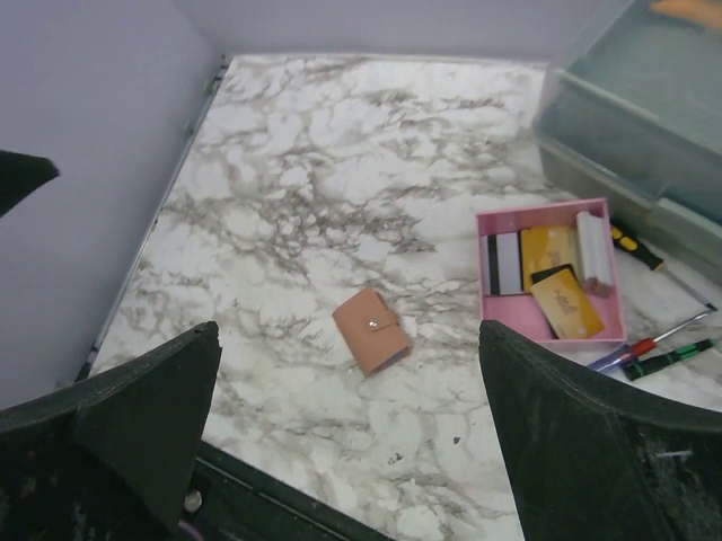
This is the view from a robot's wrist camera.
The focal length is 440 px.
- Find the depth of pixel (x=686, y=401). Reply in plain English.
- 48.7 centimeters from the camera.
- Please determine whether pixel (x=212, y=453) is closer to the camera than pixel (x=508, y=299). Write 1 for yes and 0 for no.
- 0
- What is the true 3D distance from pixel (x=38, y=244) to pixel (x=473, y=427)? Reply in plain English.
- Best guess: 74.7 centimeters.
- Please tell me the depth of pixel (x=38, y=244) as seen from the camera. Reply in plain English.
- I'd say 73.3 centimeters.
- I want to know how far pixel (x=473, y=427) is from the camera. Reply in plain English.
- Its depth is about 55.5 centimeters.
